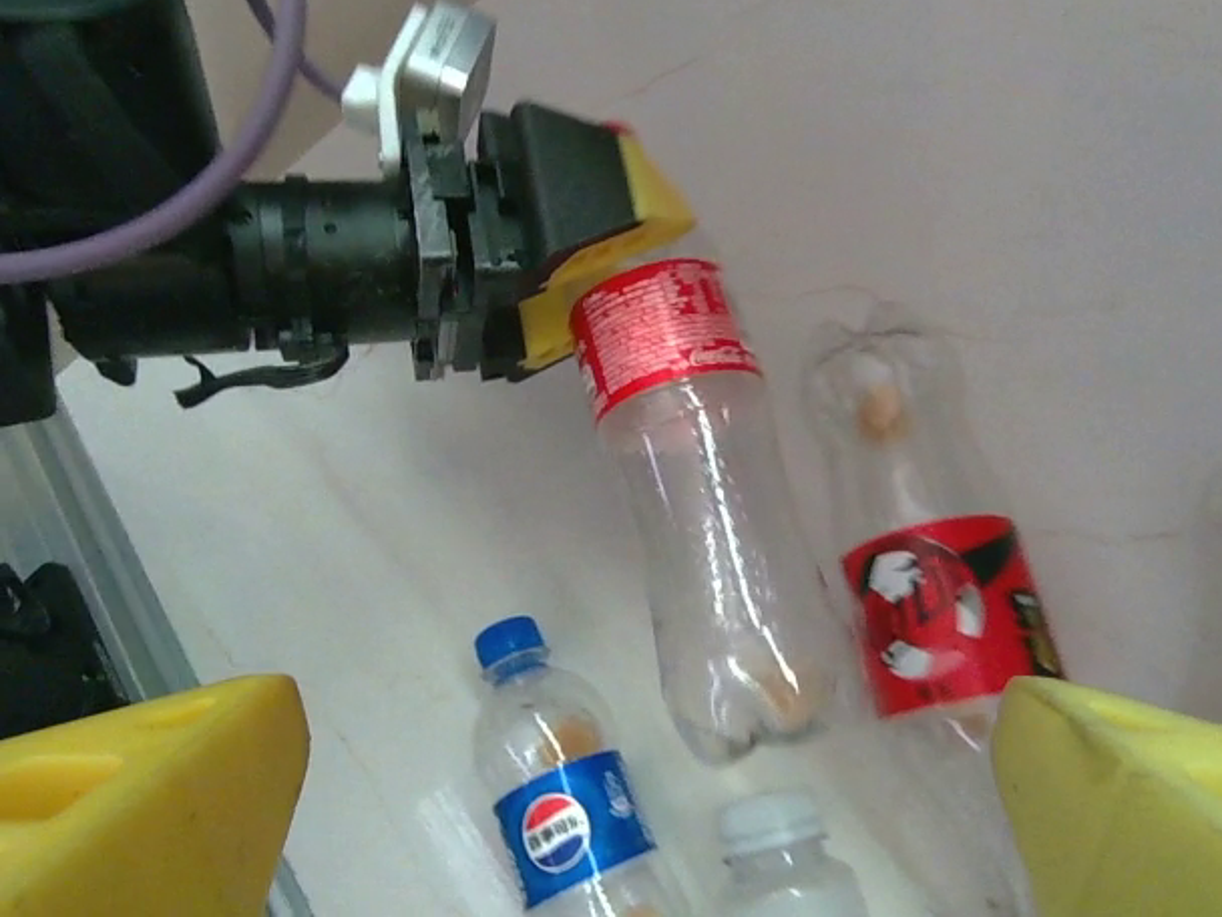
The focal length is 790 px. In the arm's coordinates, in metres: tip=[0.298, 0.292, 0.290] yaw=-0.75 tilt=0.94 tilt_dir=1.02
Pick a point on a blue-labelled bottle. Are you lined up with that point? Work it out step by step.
Blue-labelled bottle: at (553, 807)
Where the gripper would land if lowered vertically: (814, 783)
Gap right in the picture ~ -0.094 m
Gap up in the picture ~ -0.010 m
Picture right, in the arm's axes = (cos(yaw), sin(yaw)) = (cos(-0.75), sin(-0.75)) = (0.732, -0.682)
Picture up, in the arm's axes = (-sin(yaw), cos(yaw)) = (0.682, 0.732)
Move = gap right * picture right + gap up * picture up = -0.094 * (0.732, -0.682) + (-0.010) * (0.682, 0.732) = (-0.076, 0.057) m
New position = tip + move = (0.298, 0.292) + (-0.076, 0.057) = (0.222, 0.349) m
Length of the move = sqrt((-0.076)**2 + 0.057**2) = 0.095 m
Lined up (within 0.02 m)? 0.095 >= 0.02, so no
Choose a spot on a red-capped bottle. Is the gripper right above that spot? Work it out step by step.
Red-capped bottle: at (694, 497)
Where the gripper would land if lowered vertically: (814, 783)
Gap right in the picture ~ -0.022 m
Gap up in the picture ~ 0.079 m
Picture right, in the arm's axes = (cos(yaw), sin(yaw)) = (cos(-0.75), sin(-0.75)) = (0.732, -0.682)
Picture up, in the arm's axes = (-sin(yaw), cos(yaw)) = (0.682, 0.732)
Move = gap right * picture right + gap up * picture up = -0.022 * (0.732, -0.682) + 0.079 * (0.682, 0.732) = (0.038, 0.073) m
New position = tip + move = (0.298, 0.292) + (0.038, 0.073) = (0.336, 0.365) m
Length of the move = sqrt(0.038**2 + 0.073**2) = 0.082 m
Lined up (within 0.02 m)? 0.082 >= 0.02, so no
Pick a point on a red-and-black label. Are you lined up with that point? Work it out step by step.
Red-and-black label: at (935, 596)
Where the gripper would land if lowered vertically: (814, 783)
Gap right in the picture ~ 0.052 m
Gap up in the picture ~ 0.059 m
Picture right, in the arm's axes = (cos(yaw), sin(yaw)) = (cos(-0.75), sin(-0.75)) = (0.732, -0.682)
Picture up, in the arm's axes = (-sin(yaw), cos(yaw)) = (0.682, 0.732)
Move = gap right * picture right + gap up * picture up = 0.052 * (0.732, -0.682) + 0.059 * (0.682, 0.732) = (0.078, 0.008) m
New position = tip + move = (0.298, 0.292) + (0.078, 0.008) = (0.376, 0.300) m
Length of the move = sqrt(0.078**2 + 0.008**2) = 0.078 m
Lined up (within 0.02 m)? 0.078 >= 0.02, so no
